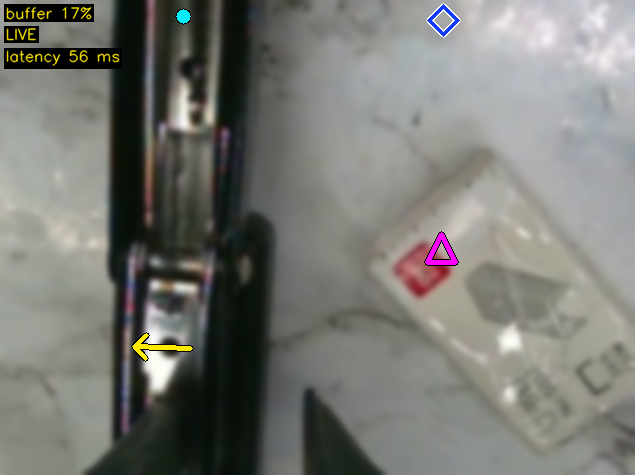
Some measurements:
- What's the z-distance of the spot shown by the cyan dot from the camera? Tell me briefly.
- It's roughly 0.135 m from the lens.
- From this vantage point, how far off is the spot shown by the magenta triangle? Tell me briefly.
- Approximately 0.147 m.
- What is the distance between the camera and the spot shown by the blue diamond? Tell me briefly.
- 0.154 m, roughly.
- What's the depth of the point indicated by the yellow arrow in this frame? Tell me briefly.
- It's 0.144 m away.
